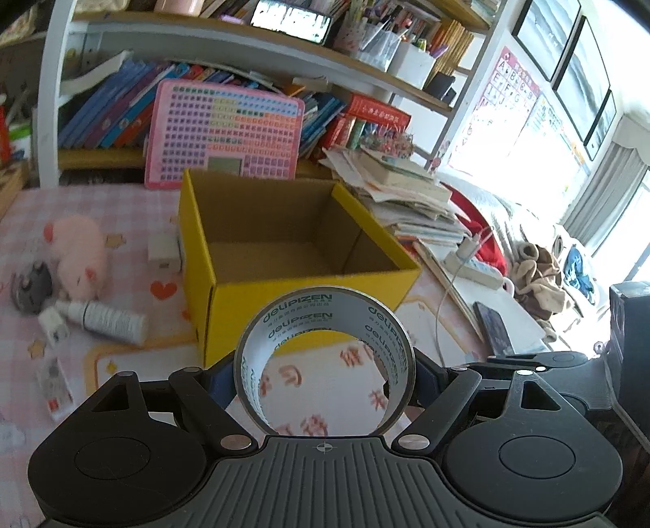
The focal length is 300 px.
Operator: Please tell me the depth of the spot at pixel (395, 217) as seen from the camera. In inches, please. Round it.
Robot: 24
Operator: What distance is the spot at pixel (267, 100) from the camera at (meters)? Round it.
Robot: 0.55
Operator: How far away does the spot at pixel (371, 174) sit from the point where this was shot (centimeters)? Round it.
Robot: 66
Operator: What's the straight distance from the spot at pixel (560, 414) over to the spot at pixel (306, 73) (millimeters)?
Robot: 890
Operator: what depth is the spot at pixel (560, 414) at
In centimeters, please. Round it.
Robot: 6
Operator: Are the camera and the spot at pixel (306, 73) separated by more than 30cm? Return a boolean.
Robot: True
